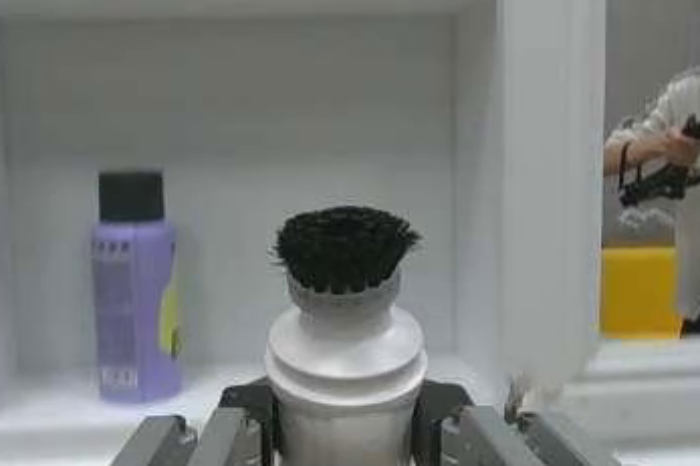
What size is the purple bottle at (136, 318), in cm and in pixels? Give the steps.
Physical size ≈ 12.0 cm
Endpoints: (128, 170), (141, 401)
Size in pixels = sqrt((141 - 128)^2 + (401 - 170)^2) = 231 px
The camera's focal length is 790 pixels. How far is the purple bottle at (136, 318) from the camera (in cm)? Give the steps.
Distance = focal length * physical size / size in pixels = 790 * 12.0 / 231 = 41.0 cm
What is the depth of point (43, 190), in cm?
46.8
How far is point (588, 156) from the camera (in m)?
0.372
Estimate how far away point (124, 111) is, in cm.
46.9
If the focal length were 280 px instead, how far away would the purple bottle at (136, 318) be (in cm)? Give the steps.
Distance = focal length * physical size / size in pixels = 280 * 12.0 / 231 = 14.5 cm
